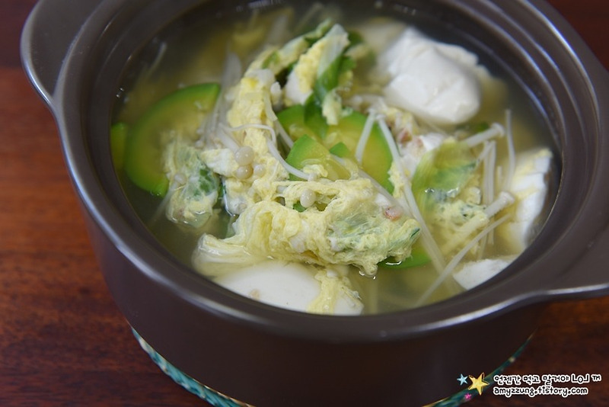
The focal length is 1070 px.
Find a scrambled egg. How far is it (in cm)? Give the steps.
Position in the image: (319, 229)
Endpoints: (203, 236), (416, 224)
Apparent size = sqrt((416 - 203)^2 + (236 - 224)^2) = 213 px
Real size: about 7.6 cm
Depth = focal length * real size / apparent size = 1070 * 7.6 / 213 = 38.2 cm
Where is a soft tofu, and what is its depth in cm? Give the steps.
Position in the image: (293, 287)
Endpoints: (218, 277), (360, 301)
Apparent size = sqrt((360 - 218)^2 + (301 - 277)^2) = 144 px
Real size: about 5.0 cm
Depth = focal length * real size / apparent size = 1070 * 5.0 / 144 = 37.2 cm
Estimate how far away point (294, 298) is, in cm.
36.6
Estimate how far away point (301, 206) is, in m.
0.39
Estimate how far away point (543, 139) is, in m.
0.43
